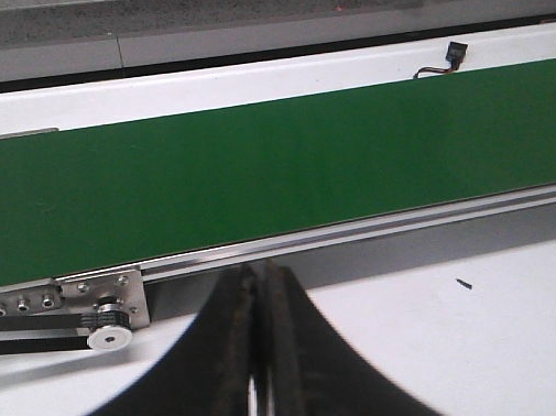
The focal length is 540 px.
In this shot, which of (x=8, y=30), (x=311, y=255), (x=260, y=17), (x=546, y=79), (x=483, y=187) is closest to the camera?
(x=483, y=187)

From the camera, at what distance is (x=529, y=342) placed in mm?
395

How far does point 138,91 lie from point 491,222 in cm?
38.4

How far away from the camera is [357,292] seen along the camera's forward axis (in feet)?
1.382

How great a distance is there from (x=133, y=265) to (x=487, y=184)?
0.258 meters

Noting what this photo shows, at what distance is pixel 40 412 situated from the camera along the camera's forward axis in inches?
13.72

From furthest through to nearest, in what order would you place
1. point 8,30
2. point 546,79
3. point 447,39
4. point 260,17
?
point 447,39, point 260,17, point 8,30, point 546,79

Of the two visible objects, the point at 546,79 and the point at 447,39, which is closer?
the point at 546,79

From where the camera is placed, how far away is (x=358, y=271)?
435mm

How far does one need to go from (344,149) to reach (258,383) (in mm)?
338

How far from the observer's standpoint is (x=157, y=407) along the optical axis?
0.067m

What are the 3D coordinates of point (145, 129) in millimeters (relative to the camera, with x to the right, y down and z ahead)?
(-109, -65, 439)

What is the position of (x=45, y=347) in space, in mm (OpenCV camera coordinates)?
(-148, 88, 345)

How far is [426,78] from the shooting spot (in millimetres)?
495

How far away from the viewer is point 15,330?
32.3 cm

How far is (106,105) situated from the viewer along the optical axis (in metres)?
0.572

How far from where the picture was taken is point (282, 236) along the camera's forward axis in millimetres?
371

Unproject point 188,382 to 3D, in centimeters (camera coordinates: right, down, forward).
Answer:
(-1.2, 2.3, 7.4)

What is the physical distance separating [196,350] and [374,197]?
0.321 m

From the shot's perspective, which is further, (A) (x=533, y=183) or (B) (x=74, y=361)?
(A) (x=533, y=183)

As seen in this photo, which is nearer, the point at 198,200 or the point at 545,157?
the point at 198,200

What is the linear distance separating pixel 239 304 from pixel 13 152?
37.8 cm

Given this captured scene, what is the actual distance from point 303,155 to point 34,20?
325 millimetres
